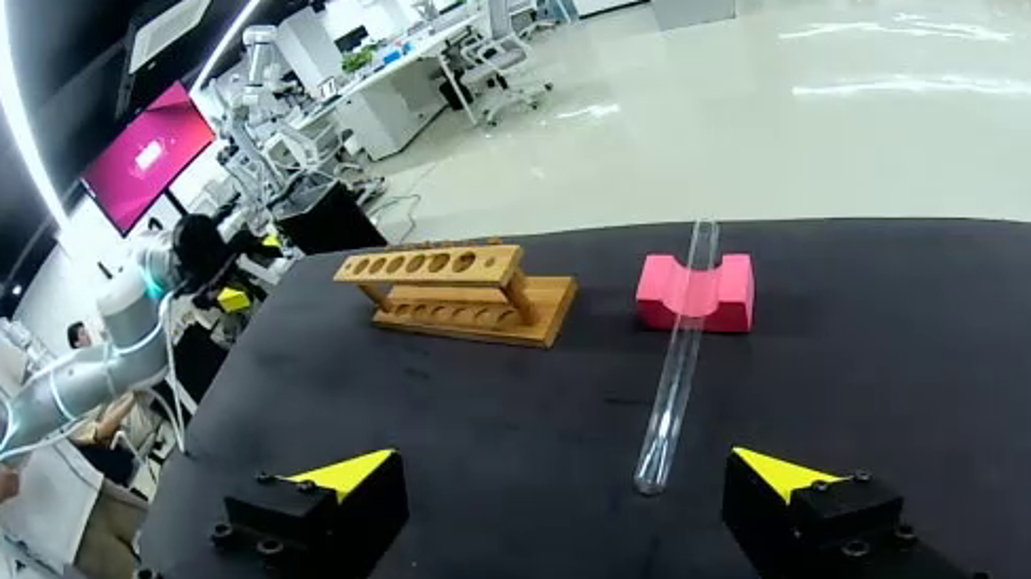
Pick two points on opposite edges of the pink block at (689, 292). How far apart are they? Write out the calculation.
Actual size ≈ 8.2 cm
Opposite edges: (636, 292), (753, 292)
Apparent size = 753 - 636 = 117 px
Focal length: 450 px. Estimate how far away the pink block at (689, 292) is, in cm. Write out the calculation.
Distance = focal length * actual size / apparent size = 450 * 8.2 / 117 = 31.5 cm
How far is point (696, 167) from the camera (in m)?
1.880
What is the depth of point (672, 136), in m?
2.120
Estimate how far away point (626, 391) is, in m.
0.310
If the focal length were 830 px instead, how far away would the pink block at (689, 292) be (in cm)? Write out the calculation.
Distance = focal length * actual size / apparent size = 830 * 8.2 / 117 = 58.2 cm
